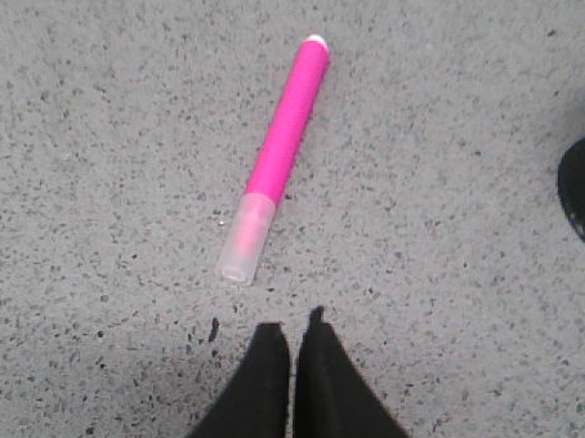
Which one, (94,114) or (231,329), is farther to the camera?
(94,114)

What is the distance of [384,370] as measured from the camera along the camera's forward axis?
24.8cm

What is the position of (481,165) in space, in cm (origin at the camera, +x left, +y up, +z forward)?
(-8.9, 2.5, 30.0)

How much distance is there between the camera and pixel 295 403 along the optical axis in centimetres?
11.2

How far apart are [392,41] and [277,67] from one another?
65 mm

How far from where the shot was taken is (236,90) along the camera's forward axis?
0.976ft

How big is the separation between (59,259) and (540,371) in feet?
0.636

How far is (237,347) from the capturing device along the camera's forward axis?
24.4 cm

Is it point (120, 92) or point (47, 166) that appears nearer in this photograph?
point (47, 166)

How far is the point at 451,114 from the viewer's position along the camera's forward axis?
311 mm

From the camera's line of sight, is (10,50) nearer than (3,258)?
No

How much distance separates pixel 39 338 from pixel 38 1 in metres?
0.165

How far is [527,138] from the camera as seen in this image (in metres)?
0.311

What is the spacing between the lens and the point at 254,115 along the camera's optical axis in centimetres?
29.3

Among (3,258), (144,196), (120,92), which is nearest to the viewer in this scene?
(3,258)

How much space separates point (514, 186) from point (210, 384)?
0.543 feet

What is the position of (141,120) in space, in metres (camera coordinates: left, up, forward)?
(0.067, 0.044, 0.282)

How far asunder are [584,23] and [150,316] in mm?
287

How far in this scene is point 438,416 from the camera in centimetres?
24.3

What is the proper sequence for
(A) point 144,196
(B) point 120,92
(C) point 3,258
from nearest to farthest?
(C) point 3,258 < (A) point 144,196 < (B) point 120,92

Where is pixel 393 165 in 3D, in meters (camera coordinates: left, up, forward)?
(-0.047, 0.025, 0.292)

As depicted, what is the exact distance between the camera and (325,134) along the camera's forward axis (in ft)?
0.965

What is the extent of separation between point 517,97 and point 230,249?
174 millimetres
